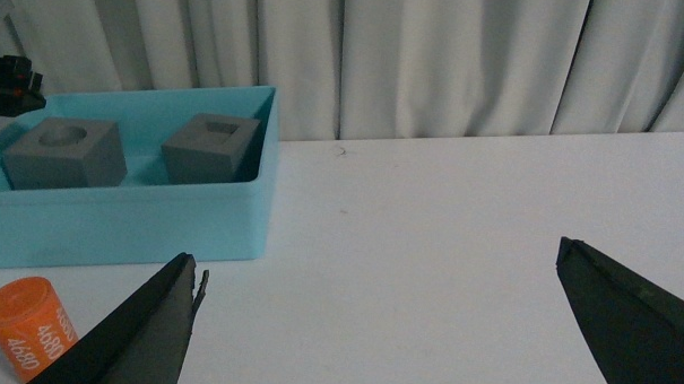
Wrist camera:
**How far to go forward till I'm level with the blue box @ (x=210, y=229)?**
Around 10.7 in to go.

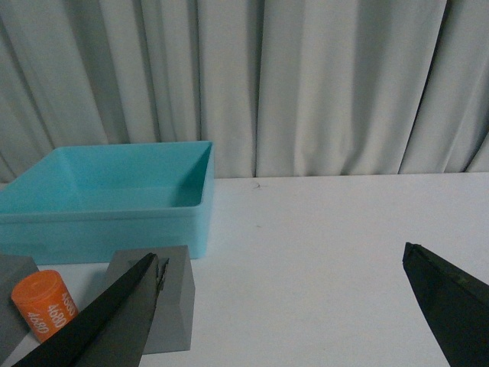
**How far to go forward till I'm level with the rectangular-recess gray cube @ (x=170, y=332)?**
Around 5.0 in to go.

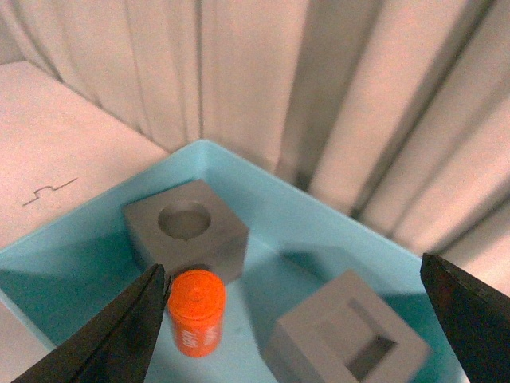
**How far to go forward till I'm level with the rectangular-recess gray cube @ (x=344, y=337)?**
Around 3.3 in to go.

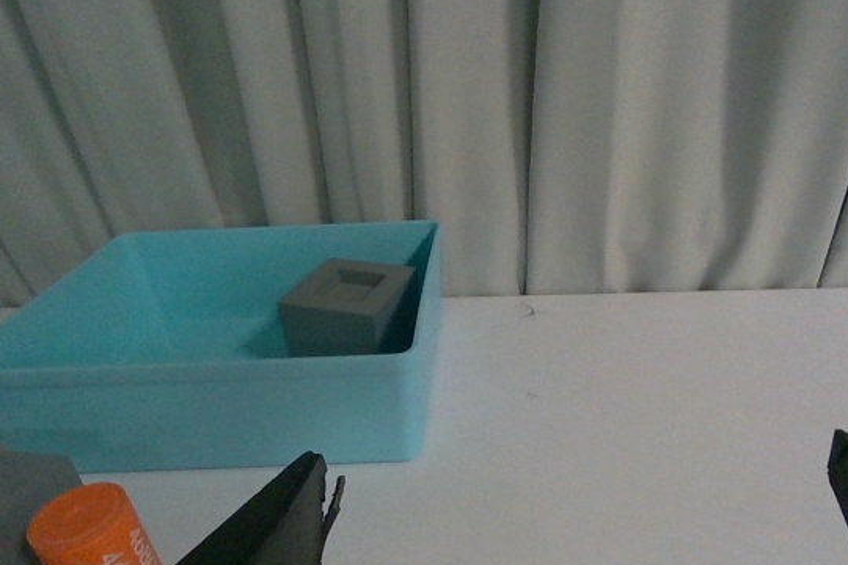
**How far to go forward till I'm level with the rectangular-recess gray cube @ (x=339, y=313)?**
Around 14.1 in to go.

